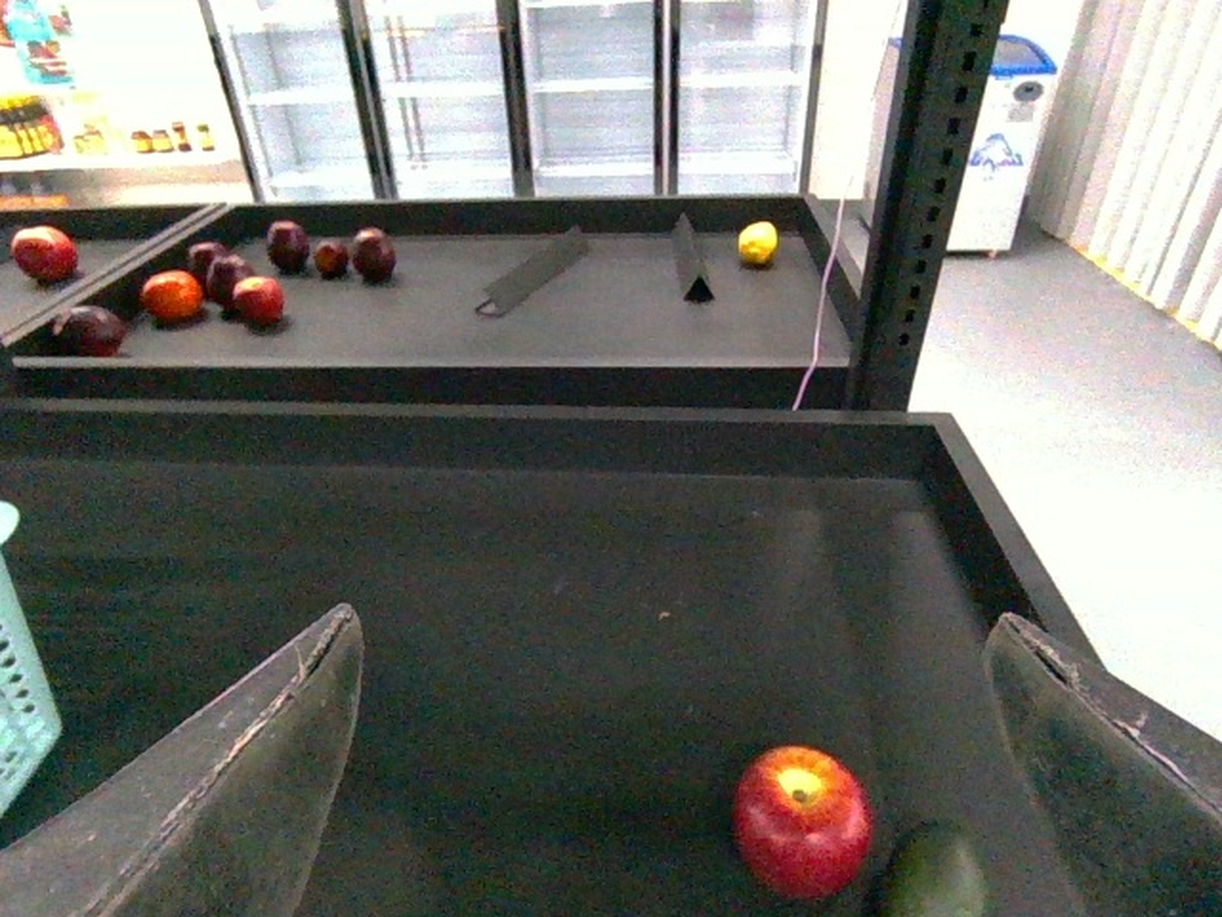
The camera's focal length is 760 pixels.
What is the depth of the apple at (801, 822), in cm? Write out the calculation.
Actual size ~ 7.9 cm
Endpoints: (734, 822), (871, 822)
Apparent size = 871 - 734 = 137 px
Depth = focal length * actual size / apparent size = 760 * 7.9 / 137 = 43.8 cm
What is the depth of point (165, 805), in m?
0.065
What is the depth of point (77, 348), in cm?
108.8
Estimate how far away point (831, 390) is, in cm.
88.4
